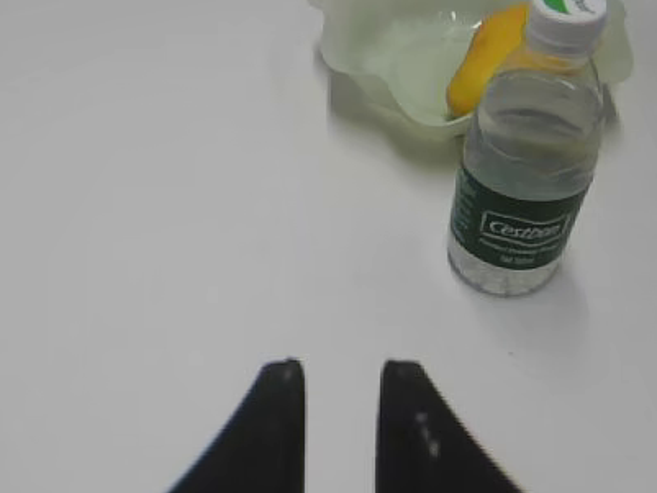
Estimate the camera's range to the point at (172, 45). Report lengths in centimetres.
57.5
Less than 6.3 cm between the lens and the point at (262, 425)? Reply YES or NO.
NO
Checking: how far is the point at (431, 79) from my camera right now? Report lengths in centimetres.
56.5
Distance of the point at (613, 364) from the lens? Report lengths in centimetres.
41.3
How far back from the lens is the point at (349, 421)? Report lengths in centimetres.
38.5
